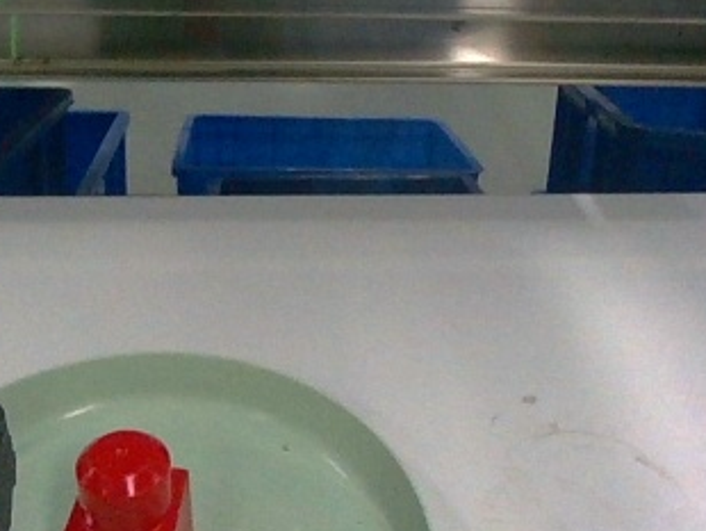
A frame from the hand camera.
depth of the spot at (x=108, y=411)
34.0cm or so.
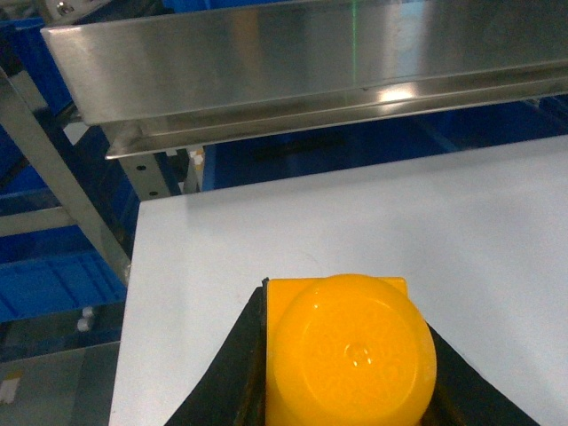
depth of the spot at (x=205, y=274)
31.1cm or so.
